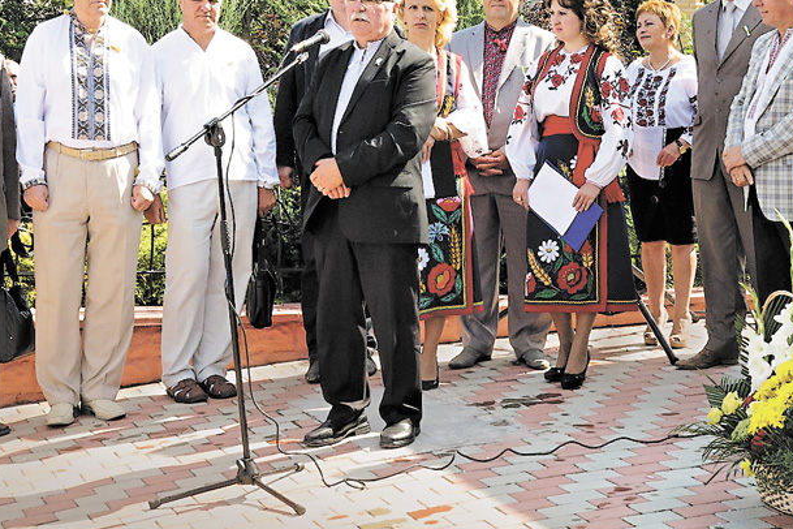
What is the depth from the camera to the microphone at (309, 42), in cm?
490.2
